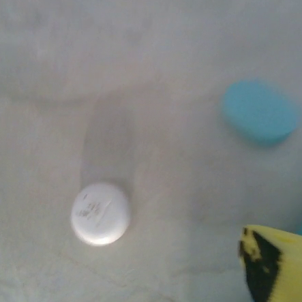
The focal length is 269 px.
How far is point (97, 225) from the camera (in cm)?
21.4
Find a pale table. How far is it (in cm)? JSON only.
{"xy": [20, 70], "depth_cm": 33.4}
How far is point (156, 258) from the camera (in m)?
0.206
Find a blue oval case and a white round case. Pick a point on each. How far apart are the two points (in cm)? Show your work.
Blue oval case: at (259, 112), depth ≈ 21.1 cm
White round case: at (100, 214), depth ≈ 22.0 cm
Offset in the image plane ≈ 15.2 cm
Depth offset = 22.0 − 21.1 = 0.9 cm
Straight-line distance = √(offset in the image plane² + depth offset²) = √(15.2² + 0.9²) = 15.2 cm
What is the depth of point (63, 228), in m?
0.234
